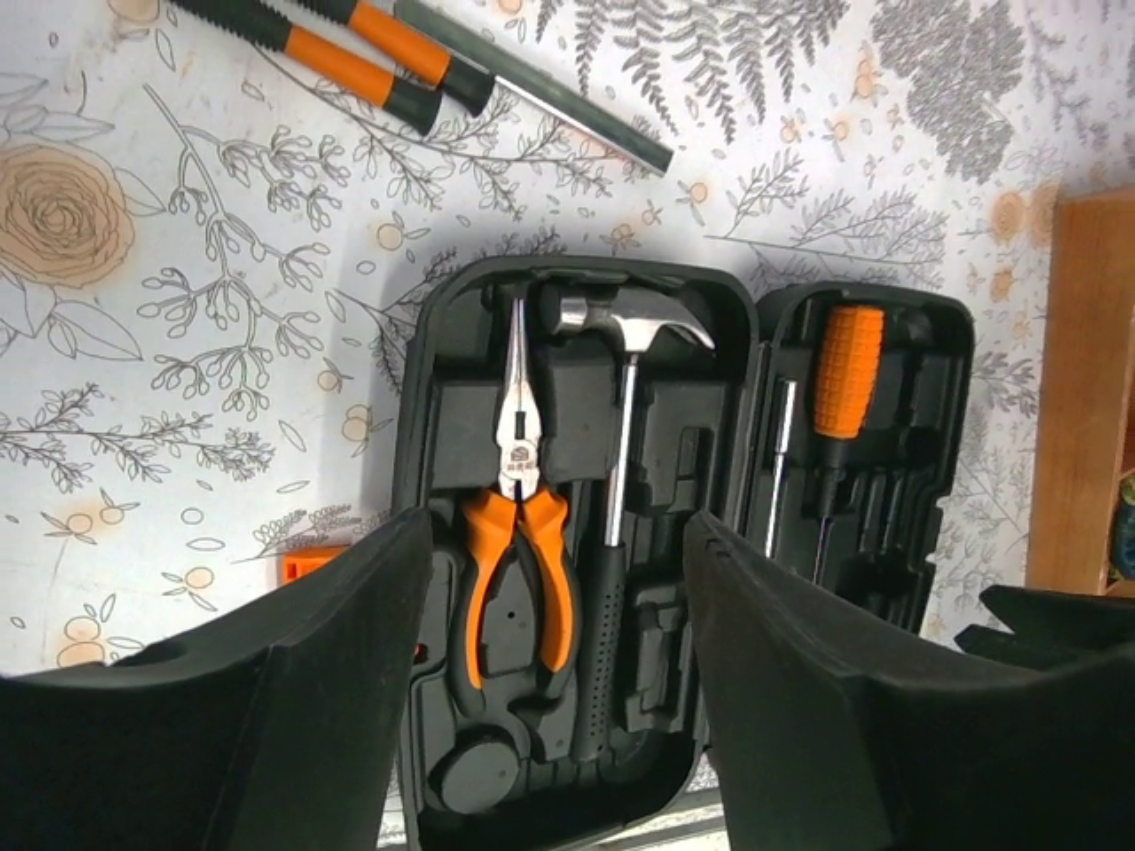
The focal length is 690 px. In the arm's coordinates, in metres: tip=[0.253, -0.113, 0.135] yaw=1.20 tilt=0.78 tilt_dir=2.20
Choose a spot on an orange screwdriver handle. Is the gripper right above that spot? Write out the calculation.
Orange screwdriver handle: pixel (853, 337)
Going straight down, the gripper lands at: (424, 430)
Error right in the picture: about 0.203 m
Error up in the picture: about 0.022 m
Picture right, in the arm's axes = (cos(yaw), sin(yaw)) = (cos(1.20), sin(1.20)) = (0.362, 0.932)
Picture up, in the arm's axes = (-sin(yaw), cos(yaw)) = (-0.932, 0.362)
Move = error right * picture right + error up * picture up = 0.203 * (0.362, 0.932) + 0.022 * (-0.932, 0.362) = (0.053, 0.197) m
New position = tip + move = (0.253, -0.113) + (0.053, 0.197) = (0.306, 0.084) m
Length of the move = sqrt(0.053^2 + 0.197^2) = 0.204 m
Lined up (within 0.02 m)? 0.204 >= 0.02, so no
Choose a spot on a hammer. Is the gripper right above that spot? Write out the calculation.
Hammer: pixel (632, 314)
Going straight down, the gripper lands at: (424, 430)
Error right in the picture: about 0.083 m
Error up in the picture: about 0.035 m
Picture right, in the arm's axes = (cos(yaw), sin(yaw)) = (cos(1.20), sin(1.20)) = (0.362, 0.932)
Picture up, in the arm's axes = (-sin(yaw), cos(yaw)) = (-0.932, 0.362)
Move = error right * picture right + error up * picture up = 0.083 * (0.362, 0.932) + 0.035 * (-0.932, 0.362) = (-0.003, 0.090) m
New position = tip + move = (0.253, -0.113) + (-0.003, 0.090) = (0.250, -0.023) m
Length of the move = sqrt((-0.003)^2 + 0.090^2) = 0.090 m
Lined up (within 0.02 m)? 0.090 >= 0.02, so no
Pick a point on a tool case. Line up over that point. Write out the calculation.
Tool case: pixel (490, 779)
Going straight down, the gripper lands at: (424, 430)
Error right in the picture: about 0.024 m
Error up in the picture: about -0.155 m
Picture right, in the arm's axes = (cos(yaw), sin(yaw)) = (cos(1.20), sin(1.20)) = (0.362, 0.932)
Picture up, in the arm's axes = (-sin(yaw), cos(yaw)) = (-0.932, 0.362)
Move = error right * picture right + error up * picture up = 0.024 * (0.362, 0.932) + (-0.155) * (-0.932, 0.362) = (0.153, -0.034) m
New position = tip + move = (0.253, -0.113) + (0.153, -0.034) = (0.406, -0.147) m
Length of the move = sqrt(0.153^2 + (-0.034)^2) = 0.157 m
Lined up before moving (within 0.02 m)? 0.157 >= 0.02, so no
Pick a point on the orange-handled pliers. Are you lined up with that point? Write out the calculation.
Orange-handled pliers: pixel (490, 513)
Going straight down, the gripper lands at: (424, 430)
Error right in the picture: about 0.025 m
Error up in the picture: about -0.036 m
Picture right, in the arm's axes = (cos(yaw), sin(yaw)) = (cos(1.20), sin(1.20)) = (0.362, 0.932)
Picture up, in the arm's axes = (-sin(yaw), cos(yaw)) = (-0.932, 0.362)
Move = error right * picture right + error up * picture up = 0.025 * (0.362, 0.932) + (-0.036) * (-0.932, 0.362) = (0.043, 0.010) m
New position = tip + move = (0.253, -0.113) + (0.043, 0.010) = (0.296, -0.103) m
Length of the move = sqrt(0.043^2 + 0.010^2) = 0.044 m
Lined up (within 0.02 m)? 0.044 >= 0.02, so no
